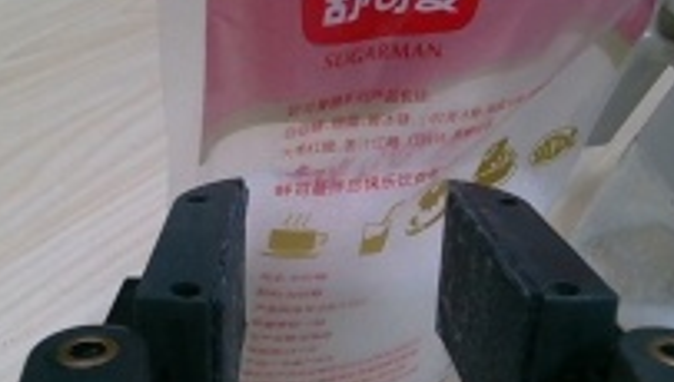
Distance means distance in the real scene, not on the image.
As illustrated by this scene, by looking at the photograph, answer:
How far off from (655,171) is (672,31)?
5.7 cm

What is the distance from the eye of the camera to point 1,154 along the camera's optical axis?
1.005 ft

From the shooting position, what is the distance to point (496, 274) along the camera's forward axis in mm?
90

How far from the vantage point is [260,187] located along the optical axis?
0.133 metres

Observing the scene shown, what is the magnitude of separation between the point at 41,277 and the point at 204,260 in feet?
0.680

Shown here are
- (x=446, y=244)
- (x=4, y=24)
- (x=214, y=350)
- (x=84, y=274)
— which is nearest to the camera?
(x=214, y=350)

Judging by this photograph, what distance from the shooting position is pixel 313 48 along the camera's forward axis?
0.122 meters

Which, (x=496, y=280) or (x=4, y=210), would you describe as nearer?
(x=496, y=280)

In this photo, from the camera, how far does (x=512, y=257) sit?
0.294ft

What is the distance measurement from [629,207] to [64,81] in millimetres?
260

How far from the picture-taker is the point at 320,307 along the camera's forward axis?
0.544 ft

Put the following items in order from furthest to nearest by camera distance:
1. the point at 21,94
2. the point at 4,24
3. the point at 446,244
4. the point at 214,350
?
the point at 4,24, the point at 21,94, the point at 446,244, the point at 214,350

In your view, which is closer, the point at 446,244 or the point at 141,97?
the point at 446,244

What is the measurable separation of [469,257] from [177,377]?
0.045 m

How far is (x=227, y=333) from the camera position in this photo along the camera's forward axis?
0.268ft

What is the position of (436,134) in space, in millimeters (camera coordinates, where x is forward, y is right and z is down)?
(135, 18, -10)

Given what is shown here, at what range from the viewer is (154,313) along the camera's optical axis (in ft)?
0.250

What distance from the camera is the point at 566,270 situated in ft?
0.284

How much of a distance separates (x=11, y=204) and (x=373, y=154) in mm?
209

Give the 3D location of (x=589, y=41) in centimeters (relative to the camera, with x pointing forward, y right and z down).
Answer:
(14.5, 4.9, -2.9)

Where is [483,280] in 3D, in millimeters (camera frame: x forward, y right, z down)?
(96, 19, 12)

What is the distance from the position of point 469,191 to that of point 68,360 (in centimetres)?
6.7

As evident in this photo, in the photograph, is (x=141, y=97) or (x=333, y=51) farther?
(x=141, y=97)
